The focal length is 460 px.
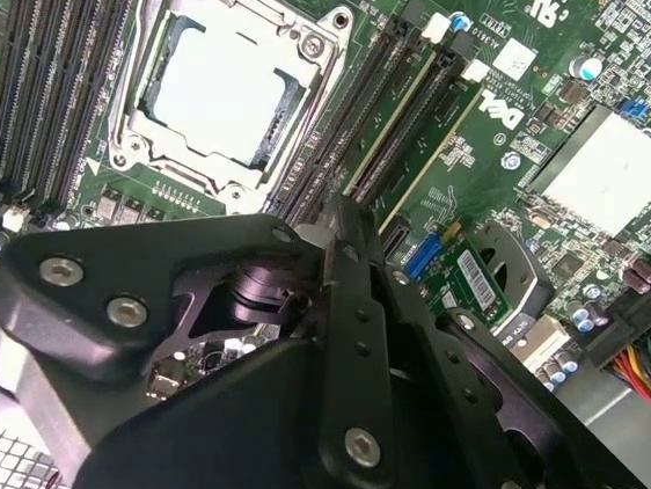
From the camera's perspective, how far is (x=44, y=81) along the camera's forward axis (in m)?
0.180

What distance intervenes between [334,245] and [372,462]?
0.072 meters

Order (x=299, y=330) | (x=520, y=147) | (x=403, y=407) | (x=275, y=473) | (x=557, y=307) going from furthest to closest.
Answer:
(x=557, y=307) > (x=520, y=147) > (x=299, y=330) > (x=403, y=407) > (x=275, y=473)

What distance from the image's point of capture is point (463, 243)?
7.63 inches

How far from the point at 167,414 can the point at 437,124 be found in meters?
0.146

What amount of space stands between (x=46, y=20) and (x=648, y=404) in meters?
0.309

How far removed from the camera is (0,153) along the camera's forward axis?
0.633 feet

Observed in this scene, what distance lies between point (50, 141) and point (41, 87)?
0.023m

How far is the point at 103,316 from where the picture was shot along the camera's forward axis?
67 millimetres

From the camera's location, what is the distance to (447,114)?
0.555 feet

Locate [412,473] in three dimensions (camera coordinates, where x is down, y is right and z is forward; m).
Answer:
(0.035, 0.013, 0.070)

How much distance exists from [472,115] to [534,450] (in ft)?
0.444

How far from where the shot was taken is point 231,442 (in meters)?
0.062

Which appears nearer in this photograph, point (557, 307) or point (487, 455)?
point (487, 455)

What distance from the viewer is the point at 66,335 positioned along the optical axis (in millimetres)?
64

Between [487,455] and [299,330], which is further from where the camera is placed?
[299,330]

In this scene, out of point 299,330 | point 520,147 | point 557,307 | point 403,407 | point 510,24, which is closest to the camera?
point 403,407

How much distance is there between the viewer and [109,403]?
0.212 feet

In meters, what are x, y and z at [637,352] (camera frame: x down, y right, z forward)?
(0.052, 0.151, 0.223)

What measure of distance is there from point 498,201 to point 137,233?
0.169 meters

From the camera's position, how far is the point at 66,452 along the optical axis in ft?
0.201

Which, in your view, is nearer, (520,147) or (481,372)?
(481,372)

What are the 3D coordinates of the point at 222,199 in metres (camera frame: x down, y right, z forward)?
(-0.020, -0.046, 0.205)
